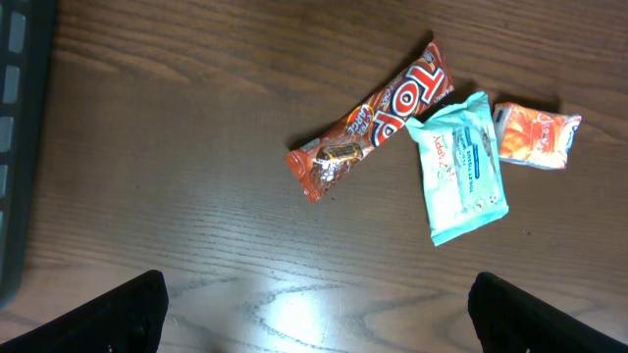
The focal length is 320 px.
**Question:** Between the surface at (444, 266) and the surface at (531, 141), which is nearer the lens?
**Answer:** the surface at (531, 141)

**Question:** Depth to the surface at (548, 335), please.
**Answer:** approximately 2.5 in

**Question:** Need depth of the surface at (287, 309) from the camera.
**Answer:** approximately 12.7 in

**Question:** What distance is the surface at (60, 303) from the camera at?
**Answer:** approximately 11.8 in

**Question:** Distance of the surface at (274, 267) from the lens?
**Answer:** approximately 12.4 in

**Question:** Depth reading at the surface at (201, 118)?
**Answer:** approximately 11.4 in

